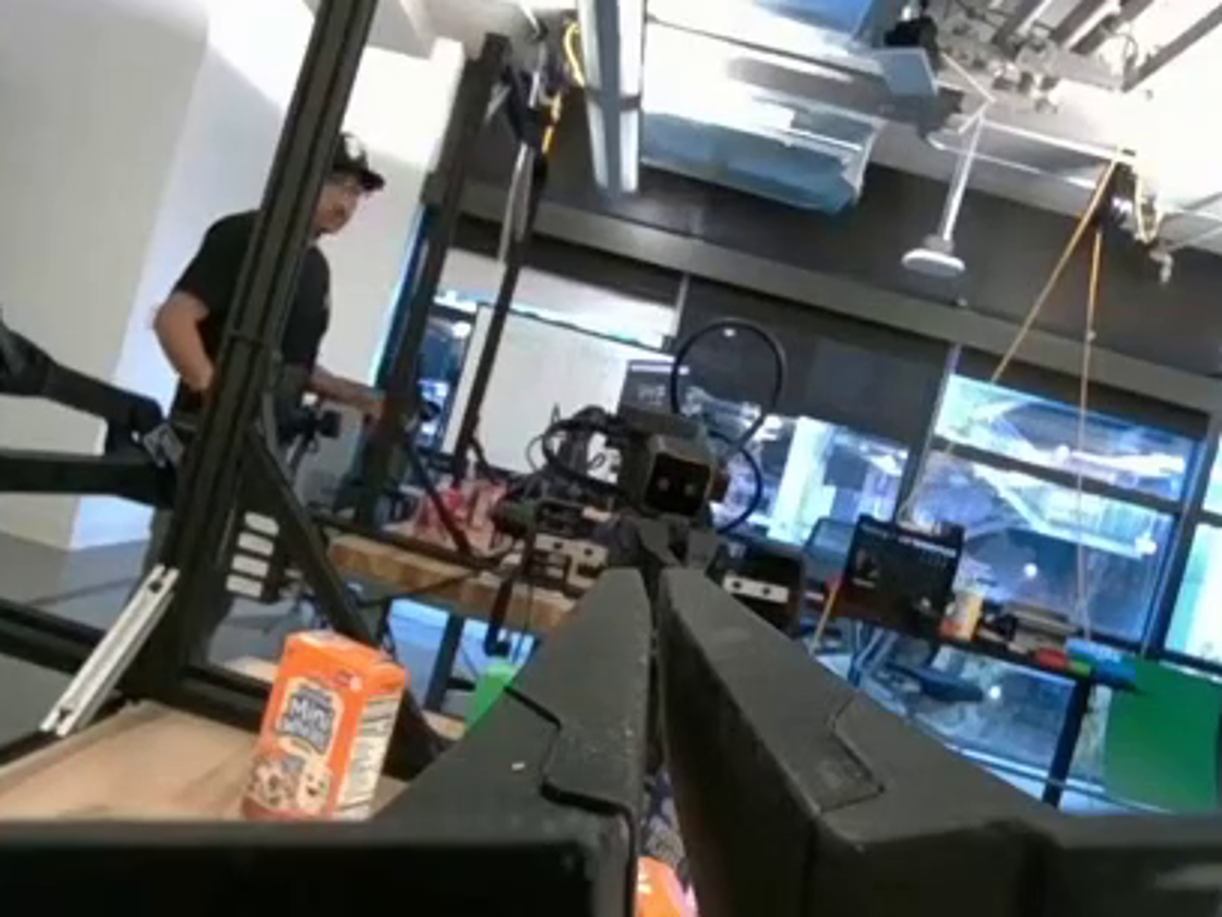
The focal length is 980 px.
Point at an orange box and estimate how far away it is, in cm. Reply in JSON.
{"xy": [333, 702], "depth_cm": 60.7}
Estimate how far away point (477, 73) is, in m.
3.804
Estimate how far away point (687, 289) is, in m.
4.761
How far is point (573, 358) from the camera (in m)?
4.421
